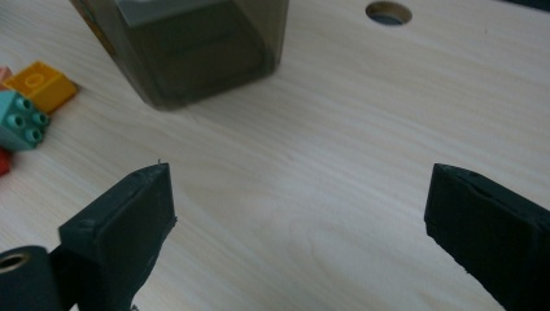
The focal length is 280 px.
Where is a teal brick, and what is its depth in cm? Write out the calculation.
Pixel: (23, 122)
Opposite edges: (24, 97), (24, 149)
Size in pixels = 149 - 97 = 52 px
Physical size ≈ 3.8 cm
Distance from the camera = focal length · physical size / size in pixels = 280 · 3.8 / 52 = 20.5 cm
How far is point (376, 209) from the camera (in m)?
0.18
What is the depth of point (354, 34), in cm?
27.7
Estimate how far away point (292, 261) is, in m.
0.16
